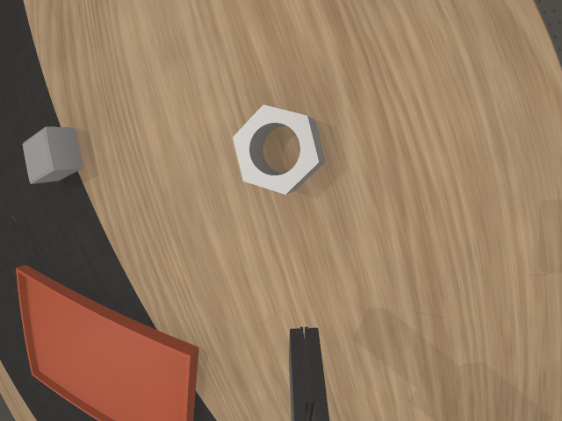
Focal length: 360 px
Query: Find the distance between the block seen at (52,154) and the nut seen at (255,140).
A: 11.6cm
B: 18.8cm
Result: A
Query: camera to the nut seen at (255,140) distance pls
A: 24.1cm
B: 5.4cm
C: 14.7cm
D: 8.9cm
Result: C
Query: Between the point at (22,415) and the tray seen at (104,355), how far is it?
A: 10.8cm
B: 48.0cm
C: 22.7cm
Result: C
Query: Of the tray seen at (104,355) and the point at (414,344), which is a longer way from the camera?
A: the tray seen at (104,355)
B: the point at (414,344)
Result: A
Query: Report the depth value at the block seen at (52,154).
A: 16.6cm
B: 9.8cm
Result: A
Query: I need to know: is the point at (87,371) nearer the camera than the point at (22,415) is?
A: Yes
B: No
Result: A
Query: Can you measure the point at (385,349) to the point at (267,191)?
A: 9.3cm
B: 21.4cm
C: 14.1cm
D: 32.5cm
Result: A
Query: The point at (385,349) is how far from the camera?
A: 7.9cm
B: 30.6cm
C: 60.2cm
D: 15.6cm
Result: D
